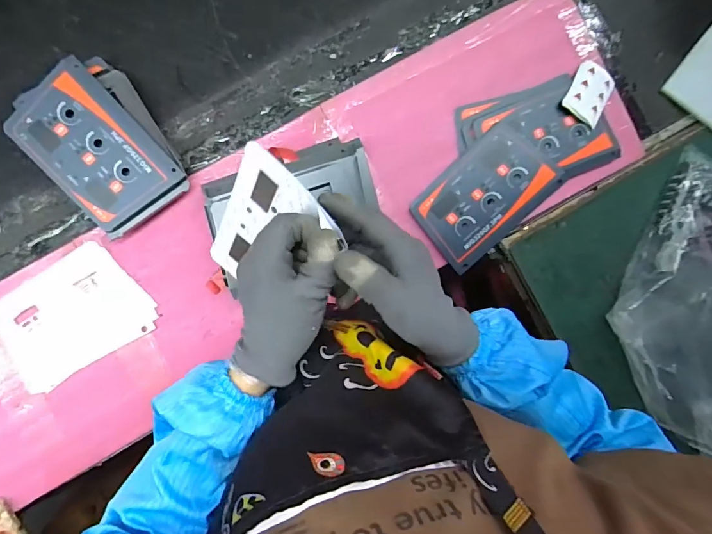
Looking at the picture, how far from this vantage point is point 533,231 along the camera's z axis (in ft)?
2.08

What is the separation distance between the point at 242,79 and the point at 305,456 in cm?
50.7

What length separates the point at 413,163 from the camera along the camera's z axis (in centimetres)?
60.0

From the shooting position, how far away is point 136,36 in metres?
0.55

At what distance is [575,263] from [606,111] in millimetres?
230

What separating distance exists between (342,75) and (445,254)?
0.29 m

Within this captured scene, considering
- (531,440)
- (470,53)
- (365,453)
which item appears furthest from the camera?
(470,53)

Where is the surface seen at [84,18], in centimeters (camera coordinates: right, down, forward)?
(-36.8, -33.7, 54.0)

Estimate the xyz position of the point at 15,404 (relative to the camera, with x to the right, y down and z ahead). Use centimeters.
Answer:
(-47.5, 19.3, 54.9)

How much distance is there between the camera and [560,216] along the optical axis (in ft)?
2.08

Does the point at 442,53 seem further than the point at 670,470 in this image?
Yes

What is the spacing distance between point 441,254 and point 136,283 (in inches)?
17.07

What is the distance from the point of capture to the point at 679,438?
67.5 centimetres

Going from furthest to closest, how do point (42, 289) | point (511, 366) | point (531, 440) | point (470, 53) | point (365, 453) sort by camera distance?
point (470, 53) > point (42, 289) > point (511, 366) > point (531, 440) > point (365, 453)

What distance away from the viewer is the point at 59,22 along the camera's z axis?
539mm

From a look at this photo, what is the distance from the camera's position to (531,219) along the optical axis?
62.4cm

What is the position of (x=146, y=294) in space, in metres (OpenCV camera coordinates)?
(-0.295, 0.038, 0.566)

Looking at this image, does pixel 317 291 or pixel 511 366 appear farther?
pixel 511 366

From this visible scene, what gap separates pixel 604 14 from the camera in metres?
0.64

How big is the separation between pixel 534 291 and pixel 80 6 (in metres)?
0.75

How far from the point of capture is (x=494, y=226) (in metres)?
0.60

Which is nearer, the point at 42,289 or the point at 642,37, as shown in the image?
the point at 42,289

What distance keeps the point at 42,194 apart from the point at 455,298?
2.813 feet
